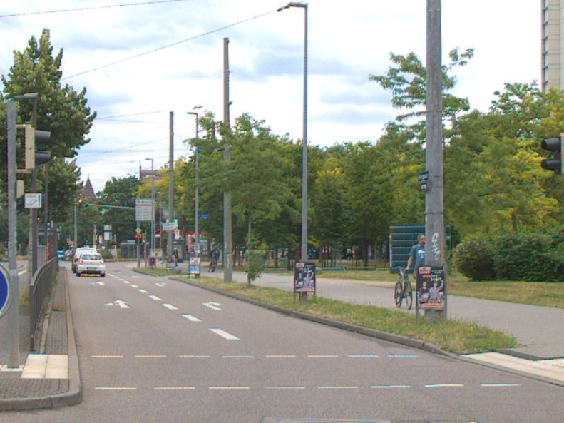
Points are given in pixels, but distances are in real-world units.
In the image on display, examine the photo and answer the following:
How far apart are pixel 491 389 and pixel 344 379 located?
6.33ft

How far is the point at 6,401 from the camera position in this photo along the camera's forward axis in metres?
11.3

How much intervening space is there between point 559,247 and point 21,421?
43426mm

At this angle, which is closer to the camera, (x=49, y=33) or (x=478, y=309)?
(x=478, y=309)

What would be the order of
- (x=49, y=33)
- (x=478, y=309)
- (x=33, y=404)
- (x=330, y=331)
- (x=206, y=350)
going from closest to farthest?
(x=33, y=404) → (x=206, y=350) → (x=330, y=331) → (x=478, y=309) → (x=49, y=33)

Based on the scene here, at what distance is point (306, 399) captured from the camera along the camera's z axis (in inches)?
496

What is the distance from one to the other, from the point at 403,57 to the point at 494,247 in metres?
11.5

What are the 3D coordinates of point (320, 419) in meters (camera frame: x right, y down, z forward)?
(0.37, 1.92, 11.13)

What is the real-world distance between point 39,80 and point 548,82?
56.0 metres

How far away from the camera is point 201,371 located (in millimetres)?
15475

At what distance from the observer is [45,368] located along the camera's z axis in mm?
15105

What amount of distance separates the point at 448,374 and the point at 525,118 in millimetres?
63440

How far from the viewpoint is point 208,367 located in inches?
626

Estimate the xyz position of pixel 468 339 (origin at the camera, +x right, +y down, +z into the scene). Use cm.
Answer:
(317, 208, 1974)

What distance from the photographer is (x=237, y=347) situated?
63.0 feet

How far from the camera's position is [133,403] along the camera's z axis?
12.0m

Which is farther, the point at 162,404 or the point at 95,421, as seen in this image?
the point at 162,404

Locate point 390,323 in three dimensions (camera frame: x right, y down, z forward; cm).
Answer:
(221, 218, 2363)

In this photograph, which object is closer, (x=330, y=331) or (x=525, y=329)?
(x=525, y=329)

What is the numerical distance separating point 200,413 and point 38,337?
830 cm

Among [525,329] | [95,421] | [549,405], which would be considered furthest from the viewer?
[525,329]

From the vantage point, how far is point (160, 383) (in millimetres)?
13978

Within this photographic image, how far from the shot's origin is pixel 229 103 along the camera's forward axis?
2178 inches
